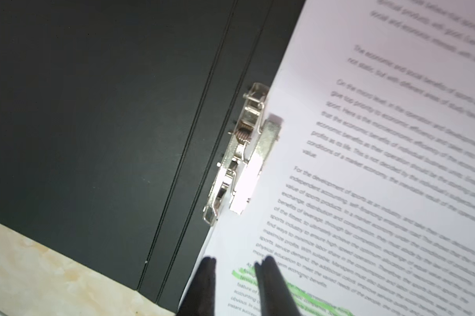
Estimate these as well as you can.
Question: Poking the files at (431,130) so it moves toward the image's vertical centre line: right or left side? Format: JSON
Answer: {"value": "right"}

Question: After spinning the image a half circle, would the files at (431,130) lie left or right of centre? Format: JSON
Answer: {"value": "left"}

